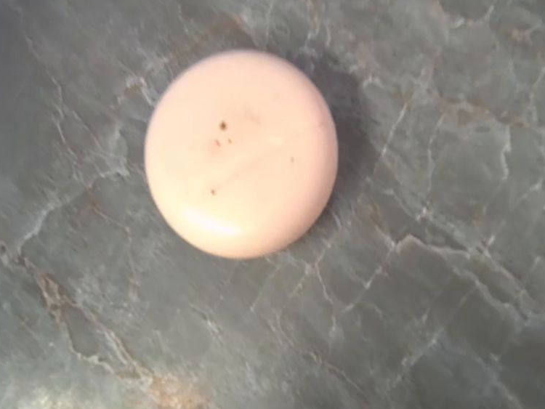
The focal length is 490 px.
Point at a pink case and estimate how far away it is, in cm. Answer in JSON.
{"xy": [241, 154], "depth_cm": 11.7}
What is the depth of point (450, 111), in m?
0.13
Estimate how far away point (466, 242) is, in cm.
12.9
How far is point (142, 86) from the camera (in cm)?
14.4
